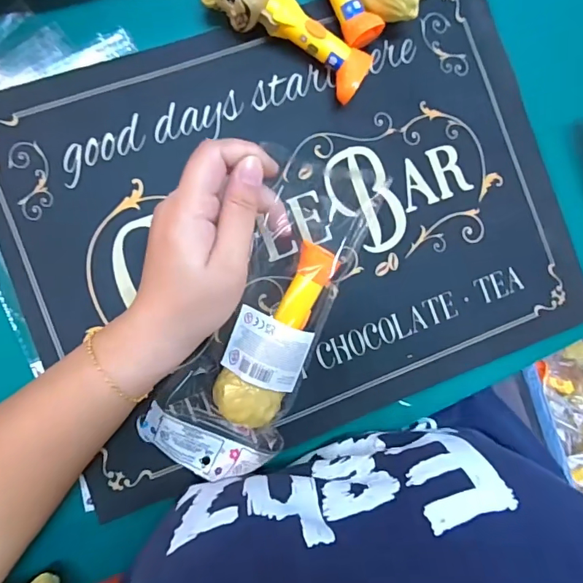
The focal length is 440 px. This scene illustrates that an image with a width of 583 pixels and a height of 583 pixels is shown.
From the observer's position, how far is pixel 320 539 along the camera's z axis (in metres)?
0.203

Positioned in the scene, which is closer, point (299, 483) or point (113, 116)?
point (299, 483)

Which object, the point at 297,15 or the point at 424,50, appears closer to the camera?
the point at 297,15

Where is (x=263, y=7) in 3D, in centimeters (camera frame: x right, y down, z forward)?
(-1.9, -18.9, 27.6)

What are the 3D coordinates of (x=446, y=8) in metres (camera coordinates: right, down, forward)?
(0.118, -0.217, 0.320)

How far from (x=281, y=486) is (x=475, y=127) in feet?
0.921

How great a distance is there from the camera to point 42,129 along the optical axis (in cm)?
29.1

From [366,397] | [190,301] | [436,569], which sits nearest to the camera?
[436,569]

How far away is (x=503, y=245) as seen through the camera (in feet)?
1.103

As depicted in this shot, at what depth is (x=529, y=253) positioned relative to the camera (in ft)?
1.116

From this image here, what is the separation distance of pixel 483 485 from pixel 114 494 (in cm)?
23.6

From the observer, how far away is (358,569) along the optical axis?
7.69 inches

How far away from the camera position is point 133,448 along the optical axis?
31.4 centimetres

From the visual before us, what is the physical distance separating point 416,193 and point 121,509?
0.995 feet

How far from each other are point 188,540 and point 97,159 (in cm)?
23.6

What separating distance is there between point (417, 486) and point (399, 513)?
0.055 ft

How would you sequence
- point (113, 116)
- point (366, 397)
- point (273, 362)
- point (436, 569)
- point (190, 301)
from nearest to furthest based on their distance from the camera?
point (436, 569)
point (190, 301)
point (273, 362)
point (113, 116)
point (366, 397)

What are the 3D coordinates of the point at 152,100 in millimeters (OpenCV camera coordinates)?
(-98, -134, 298)

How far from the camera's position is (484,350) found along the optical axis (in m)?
0.341

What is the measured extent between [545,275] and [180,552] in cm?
30.7

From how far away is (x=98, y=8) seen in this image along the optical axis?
11.51 inches

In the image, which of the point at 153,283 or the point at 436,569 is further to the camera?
the point at 153,283

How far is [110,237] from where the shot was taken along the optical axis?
29.9 cm
